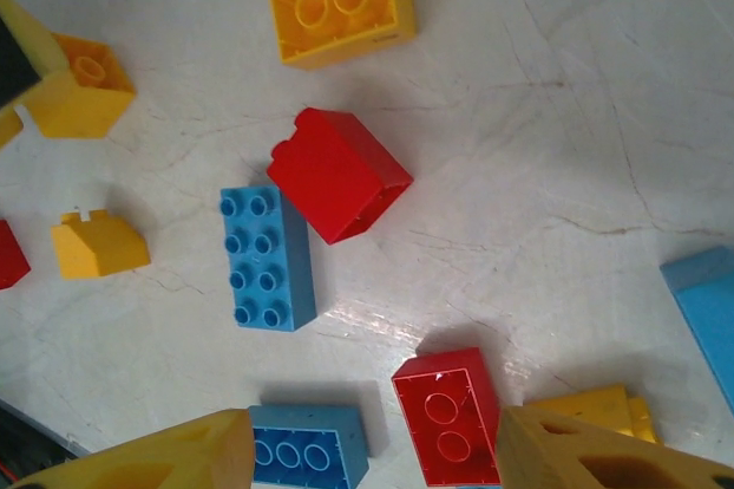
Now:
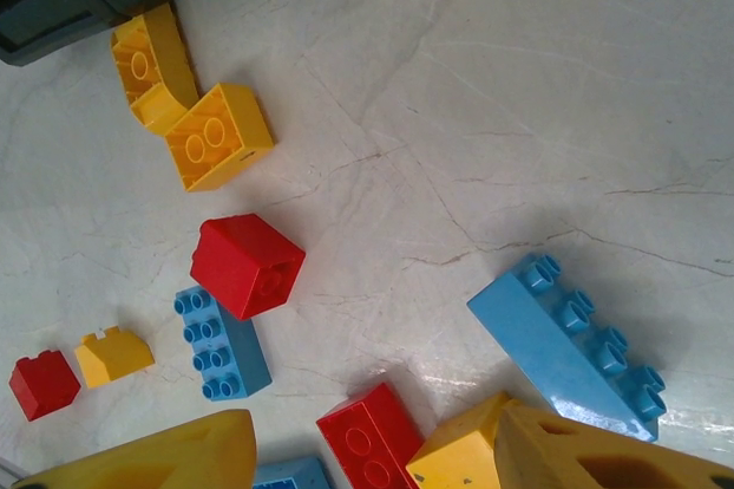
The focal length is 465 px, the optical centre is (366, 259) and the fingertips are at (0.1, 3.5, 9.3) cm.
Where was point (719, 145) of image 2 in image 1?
out of view
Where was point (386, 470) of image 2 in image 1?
[468, 444]
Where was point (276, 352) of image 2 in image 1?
[333, 285]
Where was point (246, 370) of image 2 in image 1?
[298, 300]
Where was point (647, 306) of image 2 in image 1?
out of view
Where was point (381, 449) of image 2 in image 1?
[470, 422]
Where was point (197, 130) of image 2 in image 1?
out of view
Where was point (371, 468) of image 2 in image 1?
[447, 438]
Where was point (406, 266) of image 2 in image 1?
[550, 225]
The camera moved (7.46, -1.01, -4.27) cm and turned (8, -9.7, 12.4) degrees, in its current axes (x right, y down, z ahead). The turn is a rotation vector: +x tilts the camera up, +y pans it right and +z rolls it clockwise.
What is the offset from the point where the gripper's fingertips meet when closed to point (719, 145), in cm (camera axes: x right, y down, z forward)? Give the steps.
Match in image 1: out of view, so can't triangulate
Depth ~ 13.5 cm
Right of the camera ~ 10.4 cm
Down from the camera ~ -3.3 cm
From the fingertips = (right, down, depth) - fingertips = (10.4, -3.3, 13.5) - (0.1, 3.5, 9.3) = (10.3, -6.8, 4.2) cm
Would the fingertips close on that exact spot? no
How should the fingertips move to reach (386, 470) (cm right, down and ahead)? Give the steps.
Match in image 1: (468, 444)
Lens distortion: small
Corrected for the turn = (468, 444) rotated by (-8, 9.7, -12.4) degrees = (616, 499)
Shift in x = 616 - 386 = 230 px
Pixels from centre = 616 - 366 = 250 px
Depth = (focal length * move right - pixels from centre * move ahead) / shift = (465 * 7.46 - 250 * (-4.27)) / 230 = (3468.9 - (-1067.5)) / 230 = 4536.4 / 230 = 19.7 cm
Right of the camera = (x - centre x) * depth / focal length = (386 - 366) * 19.7 / 465 = 0.8 cm
Down from the camera = (y - centre y) * depth / focal length = (470 - 259) * 19.7 / 465 = 8.9 cm
From the fingertips = (right, down, depth) - fingertips = (0.8, 8.9, 19.7) - (0.1, 3.5, 9.3) = (0.7, 5.4, 10.4) cm
Would the fingertips close on that exact spot? no
